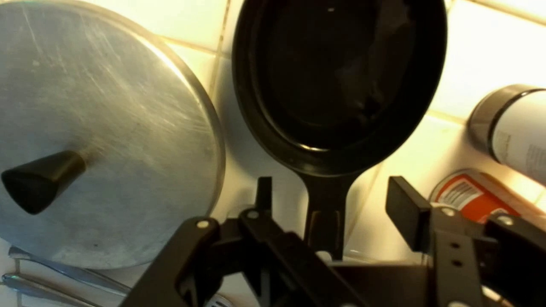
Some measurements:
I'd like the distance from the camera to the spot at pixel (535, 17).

169 mm

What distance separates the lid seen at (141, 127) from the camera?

159 mm

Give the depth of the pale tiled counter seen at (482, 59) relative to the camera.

174 mm

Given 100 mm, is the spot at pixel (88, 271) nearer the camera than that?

no

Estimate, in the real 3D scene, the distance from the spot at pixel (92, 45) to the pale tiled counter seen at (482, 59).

201 mm

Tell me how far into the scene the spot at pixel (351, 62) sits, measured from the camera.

159 mm

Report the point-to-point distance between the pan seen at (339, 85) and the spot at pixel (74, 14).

128 mm

